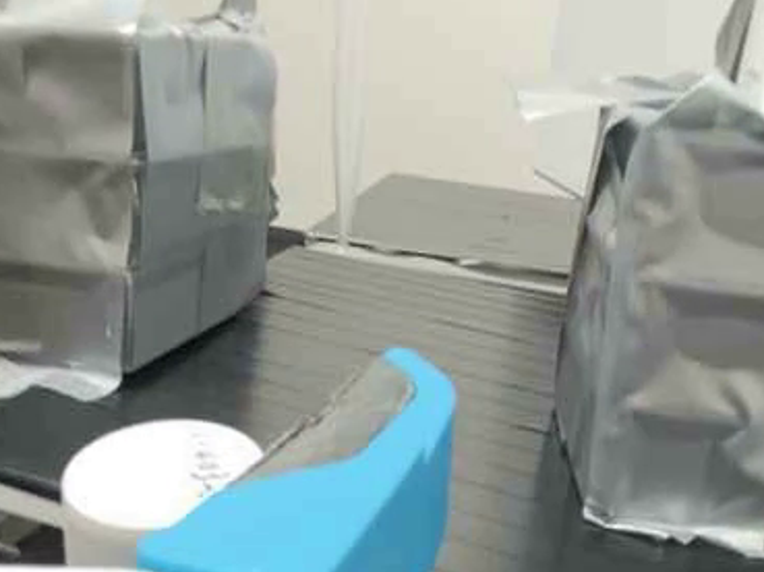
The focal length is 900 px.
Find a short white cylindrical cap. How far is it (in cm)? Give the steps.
Position in the image: (141, 477)
Opposite edges: (64, 543), (207, 423)
Span in the image = sqrt((207 - 64)**2 + (543 - 423)**2) = 187 px
Real span ~ 3.8 cm
Distance from the camera = focal length * real span / span in the image = 900 * 3.8 / 187 = 18.3 cm
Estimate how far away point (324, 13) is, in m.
1.147
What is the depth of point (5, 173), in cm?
29.7
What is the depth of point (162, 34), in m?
0.291
